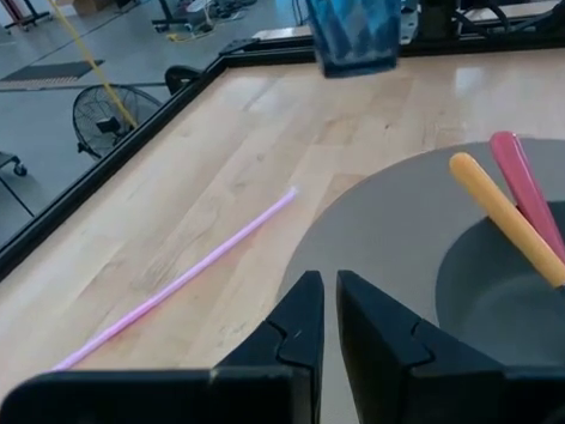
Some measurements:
Question: What's the 3D distance the point at (244, 44) to the point at (5, 356)? Tell me briefly.
Answer: Around 62.1 cm, point to point.

Question: Distance between the point at (368, 335) and the point at (430, 234) please
Tell me briefly.
Answer: Roughly 26.4 cm.

Question: what's the real distance the point at (70, 268) to the point at (25, 376)
Tell me briefly.
Answer: That's roughly 11.7 cm.

Question: distance camera the point at (65, 352)
Tell me briefly.
Answer: It's roughly 31.9 cm from the lens.

